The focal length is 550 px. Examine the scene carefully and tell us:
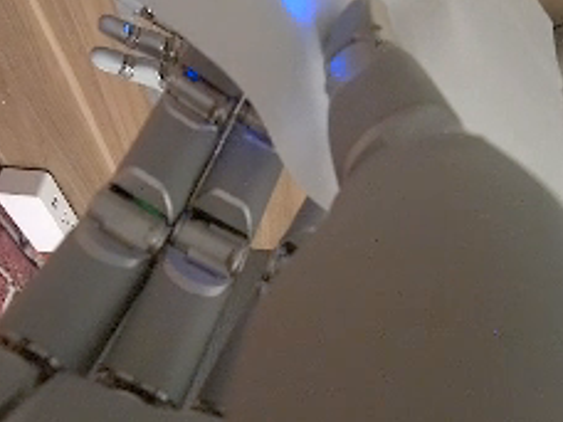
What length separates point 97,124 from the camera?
0.715 metres

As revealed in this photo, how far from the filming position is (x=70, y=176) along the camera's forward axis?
80.3 centimetres

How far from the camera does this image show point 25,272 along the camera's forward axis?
34.50 inches

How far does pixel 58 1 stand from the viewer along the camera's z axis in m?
0.585

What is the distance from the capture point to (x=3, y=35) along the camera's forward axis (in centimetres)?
62.7

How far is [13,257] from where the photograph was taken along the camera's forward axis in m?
0.847
